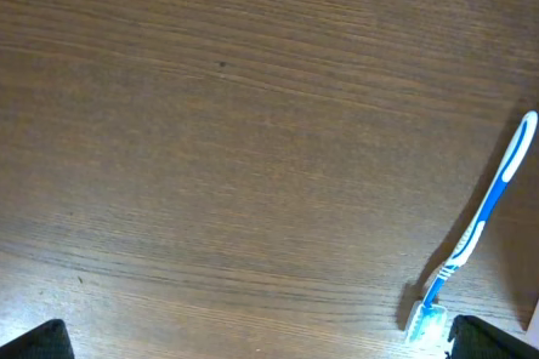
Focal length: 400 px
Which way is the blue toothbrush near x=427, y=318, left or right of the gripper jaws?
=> Going by the photo, right.
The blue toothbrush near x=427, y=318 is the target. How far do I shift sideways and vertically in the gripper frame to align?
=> It's 0.124 m to the right and 0.142 m down.
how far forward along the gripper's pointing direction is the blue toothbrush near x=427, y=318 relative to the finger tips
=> 0.160 m along the approach axis.
